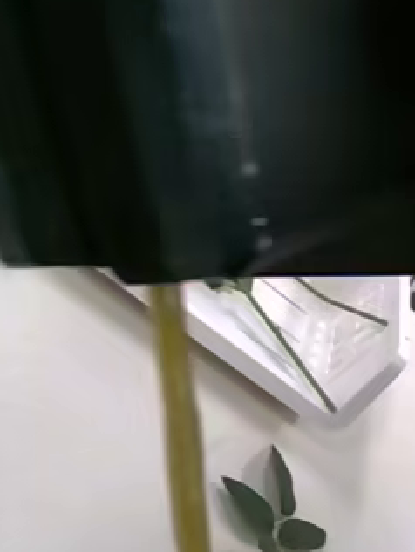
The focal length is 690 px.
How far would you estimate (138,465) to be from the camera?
510 millimetres

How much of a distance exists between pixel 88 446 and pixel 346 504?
0.260 meters

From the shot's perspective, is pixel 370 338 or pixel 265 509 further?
pixel 370 338

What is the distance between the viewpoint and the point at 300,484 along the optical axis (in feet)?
1.953

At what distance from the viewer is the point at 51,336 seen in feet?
1.807

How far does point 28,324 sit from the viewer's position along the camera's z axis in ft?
1.793

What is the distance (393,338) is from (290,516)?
0.651ft

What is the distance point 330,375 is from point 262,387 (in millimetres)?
112

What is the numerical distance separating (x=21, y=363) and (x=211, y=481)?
6.88 inches

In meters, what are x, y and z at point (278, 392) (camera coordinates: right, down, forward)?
(0.066, 0.109, 0.625)

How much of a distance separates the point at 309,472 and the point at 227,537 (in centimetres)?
13.3

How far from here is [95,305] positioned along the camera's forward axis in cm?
60.6

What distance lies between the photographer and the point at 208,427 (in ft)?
1.907

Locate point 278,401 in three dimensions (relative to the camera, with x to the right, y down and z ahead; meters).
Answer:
(0.069, 0.123, 0.660)

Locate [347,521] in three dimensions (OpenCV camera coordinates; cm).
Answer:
(12.7, 22.2, 59.9)

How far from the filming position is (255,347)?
0.687 m

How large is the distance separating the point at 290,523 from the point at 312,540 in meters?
0.025

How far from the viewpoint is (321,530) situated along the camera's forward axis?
1.854ft

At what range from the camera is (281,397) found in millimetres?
626
